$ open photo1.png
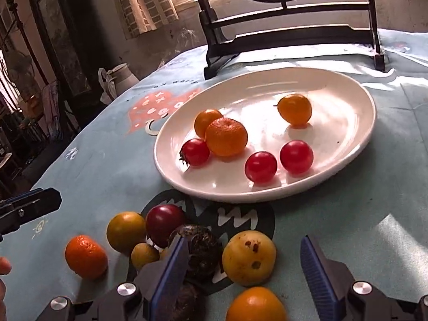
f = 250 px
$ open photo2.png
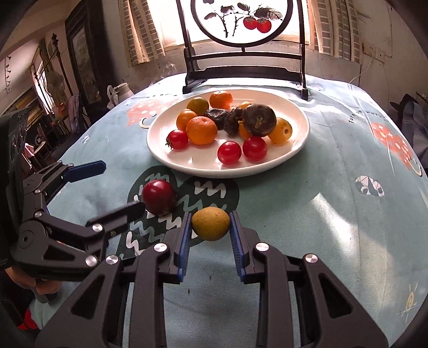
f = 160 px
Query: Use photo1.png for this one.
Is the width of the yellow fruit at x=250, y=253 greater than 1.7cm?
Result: Yes
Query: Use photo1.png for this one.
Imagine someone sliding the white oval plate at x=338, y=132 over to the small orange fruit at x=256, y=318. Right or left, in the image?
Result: left
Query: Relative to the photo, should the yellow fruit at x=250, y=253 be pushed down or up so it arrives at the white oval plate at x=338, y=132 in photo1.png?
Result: up
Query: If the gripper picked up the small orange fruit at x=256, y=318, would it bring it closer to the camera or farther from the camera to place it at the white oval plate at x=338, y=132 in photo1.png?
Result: farther
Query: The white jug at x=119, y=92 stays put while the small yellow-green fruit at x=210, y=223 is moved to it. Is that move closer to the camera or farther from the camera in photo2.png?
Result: farther
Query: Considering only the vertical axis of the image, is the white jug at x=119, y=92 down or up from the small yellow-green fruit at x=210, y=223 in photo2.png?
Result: up
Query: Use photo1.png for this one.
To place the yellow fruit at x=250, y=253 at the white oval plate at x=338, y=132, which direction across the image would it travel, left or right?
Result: right
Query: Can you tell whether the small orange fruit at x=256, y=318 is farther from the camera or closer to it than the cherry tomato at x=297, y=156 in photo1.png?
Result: closer
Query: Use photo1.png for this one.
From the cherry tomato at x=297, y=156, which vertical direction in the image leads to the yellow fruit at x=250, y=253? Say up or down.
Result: down
